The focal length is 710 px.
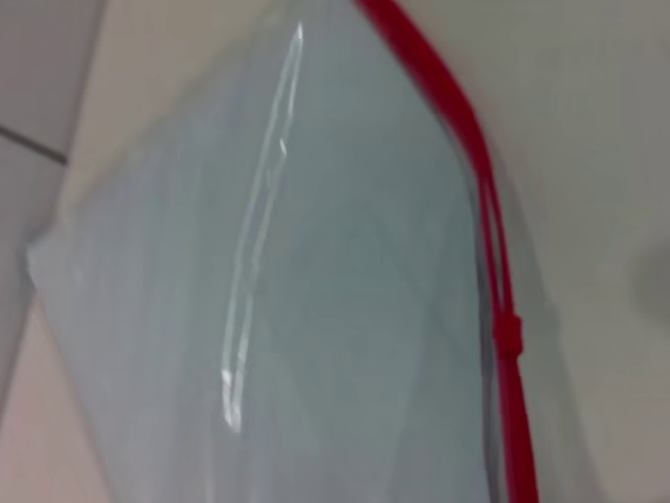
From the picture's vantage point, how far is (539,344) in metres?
0.244

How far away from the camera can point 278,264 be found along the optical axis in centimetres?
30.0

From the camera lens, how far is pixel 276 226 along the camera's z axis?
0.305m

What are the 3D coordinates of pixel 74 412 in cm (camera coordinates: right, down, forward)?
(-12.5, 7.8, 34.4)

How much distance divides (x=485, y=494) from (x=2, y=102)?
283 millimetres

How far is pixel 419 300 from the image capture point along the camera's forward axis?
0.890 ft

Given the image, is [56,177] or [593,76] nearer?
[593,76]

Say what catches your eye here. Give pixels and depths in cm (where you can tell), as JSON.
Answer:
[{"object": "translucent pouch", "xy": [346, 317], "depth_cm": 28.2}, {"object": "small red slider", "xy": [507, 334]}, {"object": "zipper", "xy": [446, 94], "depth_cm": 27.3}]

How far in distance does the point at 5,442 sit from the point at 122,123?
0.565 feet

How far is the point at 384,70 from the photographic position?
295 mm

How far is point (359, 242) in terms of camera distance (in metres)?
0.286

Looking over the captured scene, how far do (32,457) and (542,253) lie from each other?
0.261 metres

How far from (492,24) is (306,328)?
0.448 feet

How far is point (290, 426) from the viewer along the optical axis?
28.3cm

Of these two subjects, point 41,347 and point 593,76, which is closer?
point 593,76

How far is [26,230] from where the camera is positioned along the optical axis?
36.3cm

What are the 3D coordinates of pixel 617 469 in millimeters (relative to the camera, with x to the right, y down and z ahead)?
(87, 67, 225)

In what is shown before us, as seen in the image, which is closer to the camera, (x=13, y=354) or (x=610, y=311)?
(x=610, y=311)
